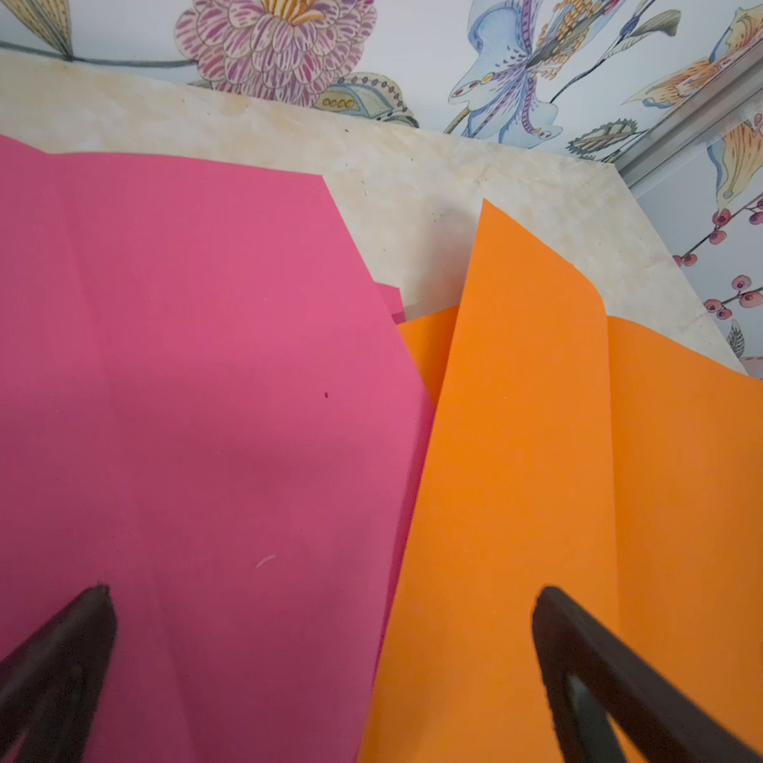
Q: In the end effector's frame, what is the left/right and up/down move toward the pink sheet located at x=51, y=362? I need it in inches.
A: 2.8 in left / 1.6 in up
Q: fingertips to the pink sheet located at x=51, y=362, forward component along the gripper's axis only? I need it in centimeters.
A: around 3.8 cm
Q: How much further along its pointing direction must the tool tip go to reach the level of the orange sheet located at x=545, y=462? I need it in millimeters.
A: around 68 mm
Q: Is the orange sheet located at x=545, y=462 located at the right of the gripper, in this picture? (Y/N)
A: Y
